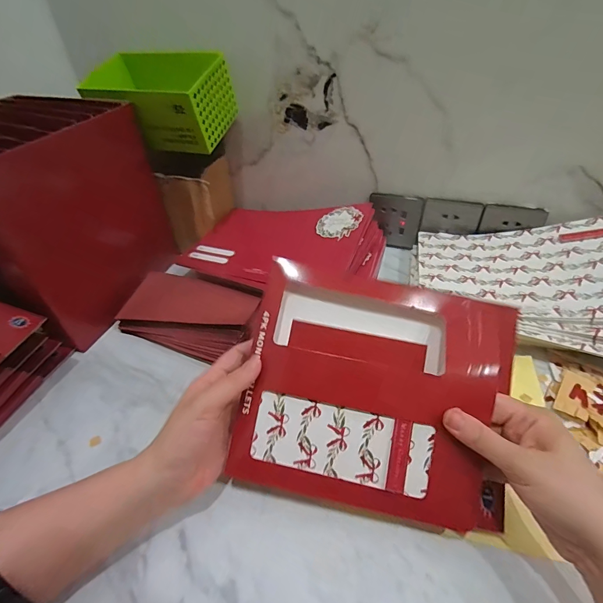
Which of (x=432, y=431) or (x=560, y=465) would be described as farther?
(x=432, y=431)

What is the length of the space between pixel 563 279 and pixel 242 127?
509 mm

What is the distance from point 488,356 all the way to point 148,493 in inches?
11.48

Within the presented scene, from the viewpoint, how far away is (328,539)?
0.977ft

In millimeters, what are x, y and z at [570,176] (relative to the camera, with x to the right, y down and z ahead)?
(367, -170, 485)

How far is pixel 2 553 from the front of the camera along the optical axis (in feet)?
0.785

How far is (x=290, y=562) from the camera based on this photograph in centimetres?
28.9

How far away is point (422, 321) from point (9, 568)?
365 millimetres

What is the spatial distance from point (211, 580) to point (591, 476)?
287mm

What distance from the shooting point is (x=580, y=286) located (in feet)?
1.433

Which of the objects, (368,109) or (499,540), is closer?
(499,540)

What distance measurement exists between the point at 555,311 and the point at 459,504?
27.0 cm

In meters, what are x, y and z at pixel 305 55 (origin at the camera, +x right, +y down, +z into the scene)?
(0.005, -0.331, 0.479)

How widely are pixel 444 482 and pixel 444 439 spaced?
3.3 cm

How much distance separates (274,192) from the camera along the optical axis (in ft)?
2.042

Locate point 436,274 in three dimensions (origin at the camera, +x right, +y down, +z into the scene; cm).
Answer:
(18.7, -3.8, 49.4)

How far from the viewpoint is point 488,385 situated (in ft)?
0.944

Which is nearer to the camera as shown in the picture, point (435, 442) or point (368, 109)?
point (435, 442)

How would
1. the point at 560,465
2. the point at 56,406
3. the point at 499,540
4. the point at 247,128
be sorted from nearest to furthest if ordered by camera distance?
the point at 560,465
the point at 499,540
the point at 56,406
the point at 247,128

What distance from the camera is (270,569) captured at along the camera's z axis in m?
0.287

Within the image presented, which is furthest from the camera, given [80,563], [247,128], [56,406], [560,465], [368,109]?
[247,128]

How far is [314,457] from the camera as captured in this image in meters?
0.298

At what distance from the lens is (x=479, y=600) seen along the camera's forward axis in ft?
0.879
